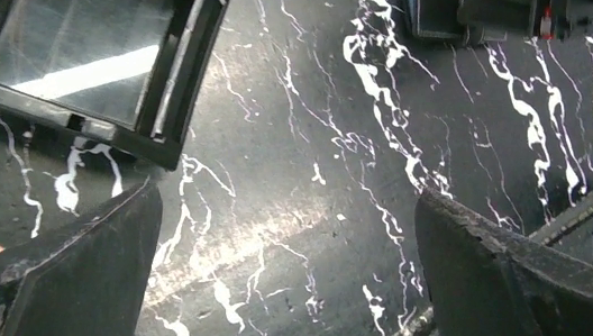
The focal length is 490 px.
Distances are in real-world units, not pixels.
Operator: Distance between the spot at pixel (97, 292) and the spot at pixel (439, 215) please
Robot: 8.0 centimetres
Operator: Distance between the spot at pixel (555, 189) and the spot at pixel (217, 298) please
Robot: 32.3 centimetres
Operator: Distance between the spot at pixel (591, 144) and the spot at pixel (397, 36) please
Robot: 24.2 centimetres
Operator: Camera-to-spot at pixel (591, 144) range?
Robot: 47.1 centimetres
